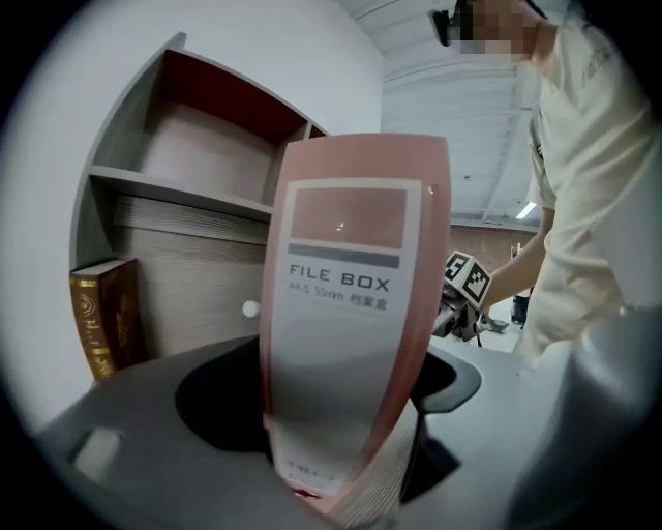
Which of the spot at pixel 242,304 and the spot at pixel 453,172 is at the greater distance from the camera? The spot at pixel 453,172.
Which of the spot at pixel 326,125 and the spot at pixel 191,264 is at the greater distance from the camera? The spot at pixel 326,125.
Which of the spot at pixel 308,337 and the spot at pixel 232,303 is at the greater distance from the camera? The spot at pixel 232,303.
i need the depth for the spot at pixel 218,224 269mm.
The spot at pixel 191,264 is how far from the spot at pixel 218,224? 99mm.
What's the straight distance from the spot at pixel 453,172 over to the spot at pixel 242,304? 3671mm.
